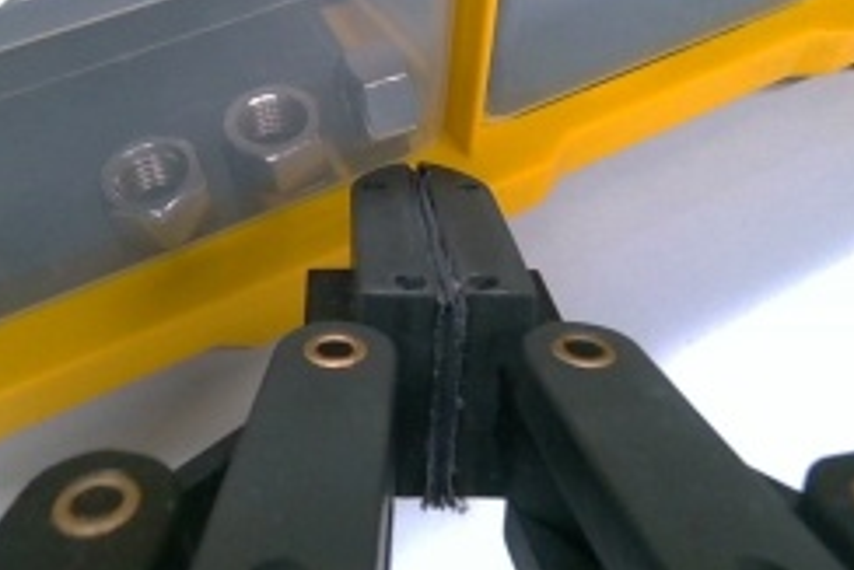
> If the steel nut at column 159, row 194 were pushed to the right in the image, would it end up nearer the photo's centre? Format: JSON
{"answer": "yes"}
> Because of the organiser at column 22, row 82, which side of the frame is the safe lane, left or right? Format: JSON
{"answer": "right"}
